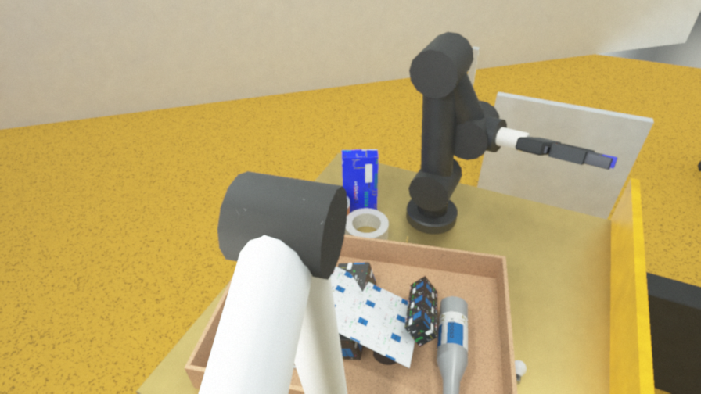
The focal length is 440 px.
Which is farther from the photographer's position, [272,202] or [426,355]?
[426,355]

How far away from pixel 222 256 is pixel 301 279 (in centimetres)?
218.8

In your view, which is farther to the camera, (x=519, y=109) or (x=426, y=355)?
(x=519, y=109)

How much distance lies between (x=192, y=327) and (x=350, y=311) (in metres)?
0.38

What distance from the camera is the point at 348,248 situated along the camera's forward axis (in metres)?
1.10

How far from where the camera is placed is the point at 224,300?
938mm

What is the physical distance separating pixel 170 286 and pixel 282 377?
216.0 centimetres

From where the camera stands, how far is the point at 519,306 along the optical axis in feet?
3.28

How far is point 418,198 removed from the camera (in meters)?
1.14

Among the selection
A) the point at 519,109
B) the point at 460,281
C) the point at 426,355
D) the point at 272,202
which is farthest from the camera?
the point at 519,109

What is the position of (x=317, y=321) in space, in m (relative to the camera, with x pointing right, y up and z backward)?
(-0.030, -0.111, -0.391)

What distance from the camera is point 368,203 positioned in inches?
48.65

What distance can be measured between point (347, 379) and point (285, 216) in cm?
67.5

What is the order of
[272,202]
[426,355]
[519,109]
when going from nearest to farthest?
[272,202] → [426,355] → [519,109]

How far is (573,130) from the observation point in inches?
83.16

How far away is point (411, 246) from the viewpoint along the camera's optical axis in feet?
3.45

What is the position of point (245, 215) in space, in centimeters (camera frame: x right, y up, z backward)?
(-7.2, -1.3, -30.0)

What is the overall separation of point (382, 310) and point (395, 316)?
0.03 m

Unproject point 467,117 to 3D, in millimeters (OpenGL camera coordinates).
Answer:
(270, 183, -1014)

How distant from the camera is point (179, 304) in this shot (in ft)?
6.98

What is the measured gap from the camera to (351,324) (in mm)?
813

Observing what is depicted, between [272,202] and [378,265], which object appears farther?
[378,265]

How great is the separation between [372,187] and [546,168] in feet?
4.77
